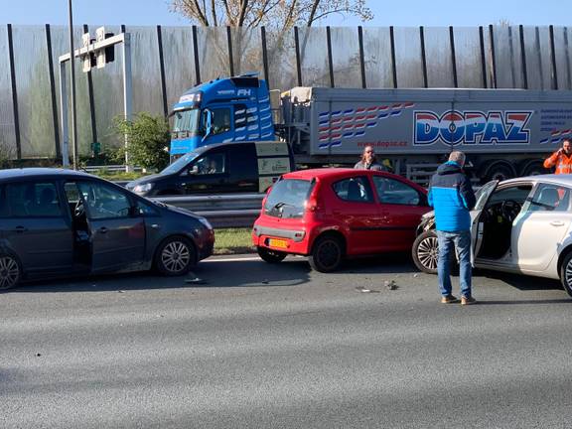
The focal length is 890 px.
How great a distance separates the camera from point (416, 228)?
40.9 ft

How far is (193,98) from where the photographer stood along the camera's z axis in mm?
24985

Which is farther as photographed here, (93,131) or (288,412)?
(93,131)

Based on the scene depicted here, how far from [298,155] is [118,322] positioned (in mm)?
17666

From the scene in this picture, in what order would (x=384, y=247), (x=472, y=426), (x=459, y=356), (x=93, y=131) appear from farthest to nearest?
(x=93, y=131), (x=384, y=247), (x=459, y=356), (x=472, y=426)

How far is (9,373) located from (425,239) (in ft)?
21.0

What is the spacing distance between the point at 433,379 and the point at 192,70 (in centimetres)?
3680

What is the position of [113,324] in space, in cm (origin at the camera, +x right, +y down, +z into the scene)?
(-171, 109, 873)

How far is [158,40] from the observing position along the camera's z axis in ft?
137

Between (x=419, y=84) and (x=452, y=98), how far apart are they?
18.0 m

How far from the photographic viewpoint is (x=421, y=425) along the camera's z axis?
5.65 meters

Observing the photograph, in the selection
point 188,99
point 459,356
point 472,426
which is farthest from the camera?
point 188,99

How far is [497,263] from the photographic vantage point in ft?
35.6

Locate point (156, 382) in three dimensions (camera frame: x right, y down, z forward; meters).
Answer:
(-0.97, 1.26, 6.62)

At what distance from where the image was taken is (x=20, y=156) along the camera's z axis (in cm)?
3920

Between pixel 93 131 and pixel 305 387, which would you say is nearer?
pixel 305 387

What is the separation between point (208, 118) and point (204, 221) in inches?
510

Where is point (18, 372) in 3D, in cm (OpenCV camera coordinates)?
(-209, 124, 688)

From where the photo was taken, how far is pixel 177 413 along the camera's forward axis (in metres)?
5.86

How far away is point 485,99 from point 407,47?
18.0m

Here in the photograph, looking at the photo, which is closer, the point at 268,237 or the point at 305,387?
the point at 305,387

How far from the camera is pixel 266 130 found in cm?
2549

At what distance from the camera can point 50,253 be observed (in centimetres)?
1076
